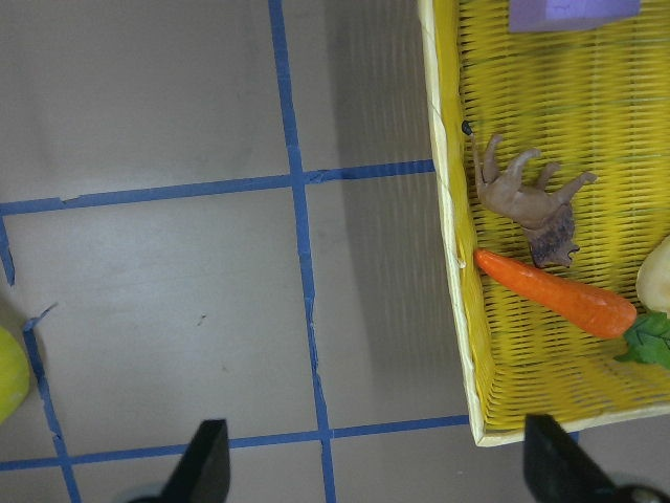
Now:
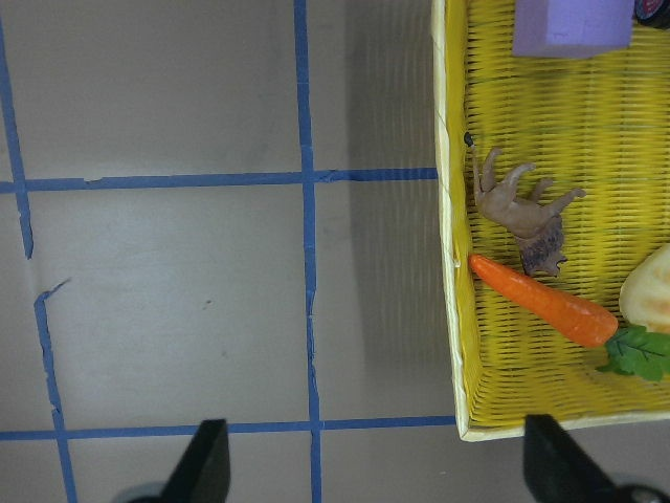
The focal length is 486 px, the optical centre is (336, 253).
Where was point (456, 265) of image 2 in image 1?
[461, 266]
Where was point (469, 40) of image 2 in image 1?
[461, 18]
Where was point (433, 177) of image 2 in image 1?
[431, 170]
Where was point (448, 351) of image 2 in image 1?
[458, 354]
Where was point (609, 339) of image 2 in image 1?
[628, 328]
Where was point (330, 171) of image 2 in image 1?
[320, 171]
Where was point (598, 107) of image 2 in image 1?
[605, 81]
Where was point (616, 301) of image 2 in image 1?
[632, 286]
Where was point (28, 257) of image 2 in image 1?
[11, 283]
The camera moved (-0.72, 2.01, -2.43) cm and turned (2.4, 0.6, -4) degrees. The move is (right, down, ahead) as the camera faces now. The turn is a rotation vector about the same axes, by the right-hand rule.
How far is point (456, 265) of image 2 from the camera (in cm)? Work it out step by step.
Match in image 1: (461, 266)
Lens distortion: small
With the camera's turn undone = (461, 266) rotated by (-2.4, -0.6, 4) degrees = (454, 295)
Parallax in y = 295 - 265 = 30 px
Pixels from centre = 295 - 253 = 42 px
Depth = (focal length * move down - pixels from centre * move ahead) / parallax = (486 * 2.01 - 42 * (-2.43)) / 30 = (976.86 - (-102.06)) / 30 = 1078.92 / 30 = 36.0 cm
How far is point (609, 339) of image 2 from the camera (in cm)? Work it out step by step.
Match in image 1: (628, 328)
Lens distortion: small
With the camera's turn undone = (628, 328) rotated by (-2.4, -0.6, 4) degrees = (617, 369)
Parallax in y = 369 - 339 = 30 px
Pixels from centre = 369 - 253 = 116 px
Depth = (focal length * move down - pixels from centre * move ahead) / parallax = (486 * 2.01 - 116 * (-2.43)) / 30 = (976.86 - (-281.88)) / 30 = 1258.74 / 30 = 42.0 cm
